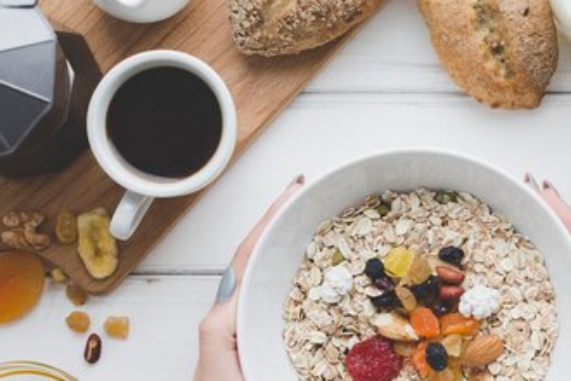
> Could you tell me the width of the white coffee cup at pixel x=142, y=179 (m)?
~0.07 meters
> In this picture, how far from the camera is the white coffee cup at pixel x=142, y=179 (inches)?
~27 inches
